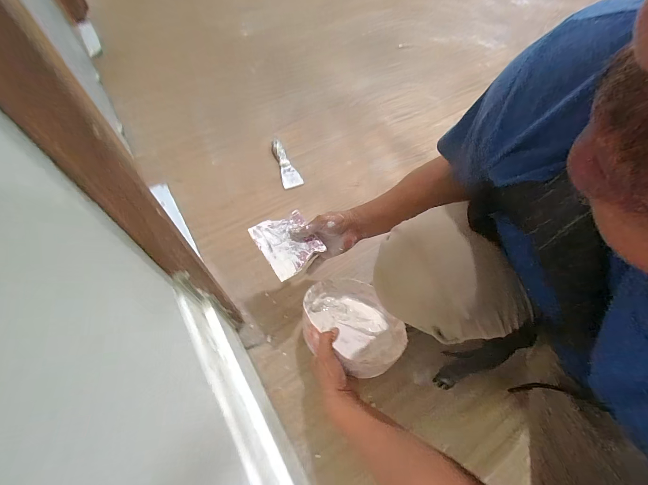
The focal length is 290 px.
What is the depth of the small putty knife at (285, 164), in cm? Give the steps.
Opposite edges: (272, 141), (295, 187)
Physical size parallel to the image plane ≈ 15.9 cm
Size in the image = √((295 − 272)² + (187 − 141)²) = 51 px
Depth = focal length × physical size ÷ size in the image = 290 × 15.9 ÷ 51 = 90.4 cm
